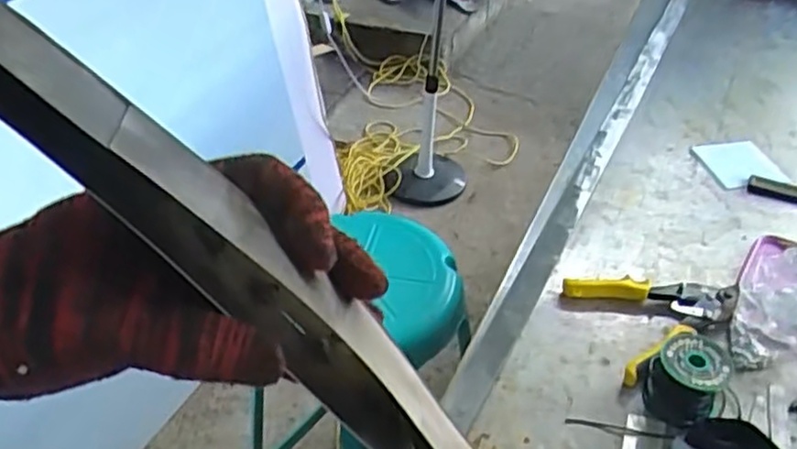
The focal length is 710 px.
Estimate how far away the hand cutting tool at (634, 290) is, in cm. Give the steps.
Opposite edges: (562, 289), (735, 304)
Real span across the line of sight ≈ 21.0 cm
Span in the image = √((735 - 562)² + (304 - 289)²) = 174 px
Distance from the camera = focal length · real span / span in the image = 710 · 21.0 / 174 = 85.7 cm
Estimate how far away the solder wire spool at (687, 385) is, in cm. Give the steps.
Opposite edges: (707, 337), (660, 420)
Real span across the line of sight ≈ 9.9 cm
Span in the image = √((707 - 660)² + (420 - 337)²) = 95 px
Distance from the camera = focal length · real span / span in the image = 710 · 9.9 / 95 = 74.0 cm
